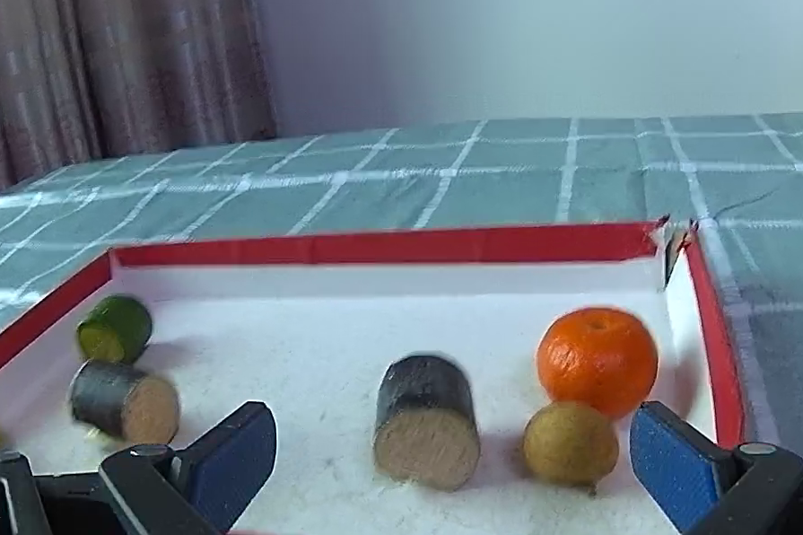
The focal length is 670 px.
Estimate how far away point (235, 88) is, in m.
1.393
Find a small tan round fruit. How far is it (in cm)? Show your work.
Position in the image: (568, 445)
Opposite edges: (570, 401), (570, 484)
Size in pixels = 484 - 401 = 83 px
Physical size ≈ 2.6 cm
Depth = focal length * physical size / size in pixels = 670 * 2.6 / 83 = 21.0 cm
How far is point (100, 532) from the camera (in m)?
0.081
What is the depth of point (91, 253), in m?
0.462
